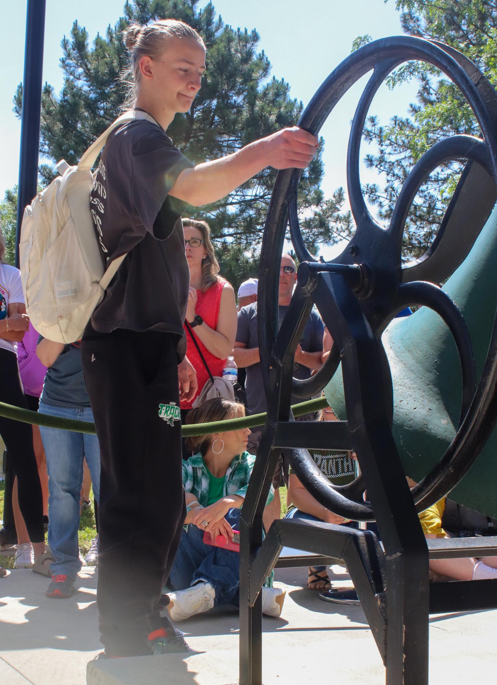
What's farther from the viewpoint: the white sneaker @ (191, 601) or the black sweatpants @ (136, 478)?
the white sneaker
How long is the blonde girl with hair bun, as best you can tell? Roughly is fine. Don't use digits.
one hundred seventy-one centimetres
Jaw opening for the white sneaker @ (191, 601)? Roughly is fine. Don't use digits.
ten centimetres
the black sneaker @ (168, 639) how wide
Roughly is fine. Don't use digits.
eight centimetres
